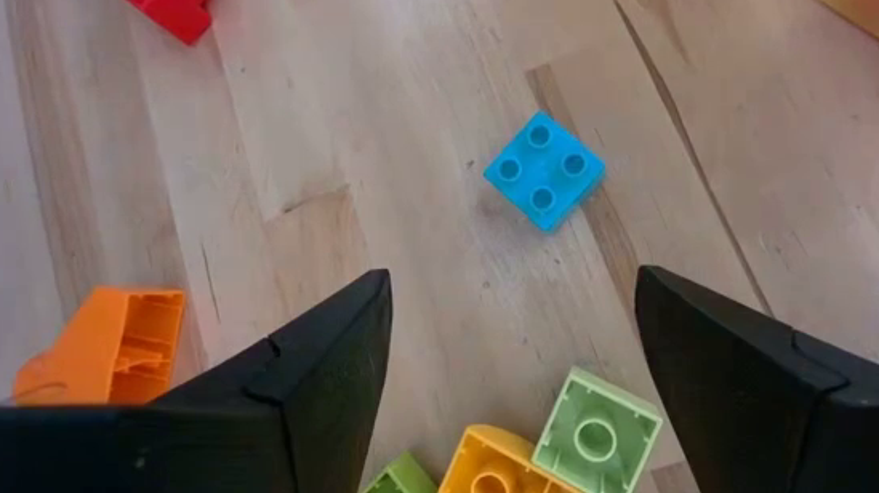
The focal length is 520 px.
Distance and direction, both horizontal and vertical, from the gripper's aim to the light green block at (598, 428)?
Answer: 3.0cm to the right; 7.0cm down
Distance and direction, both horizontal and vertical, from the gripper's aim to the blue block at (541, 168)?
Answer: 1.3cm to the right; 0.4cm up
Distance and direction, both horizontal and vertical, from the gripper's aim to the orange block at (111, 346)?
Answer: 15.7cm to the left; 6.9cm down
How far in the gripper's pointing direction does the orange block at (111, 346) lie beyond the fingertips?
Answer: 7.9cm
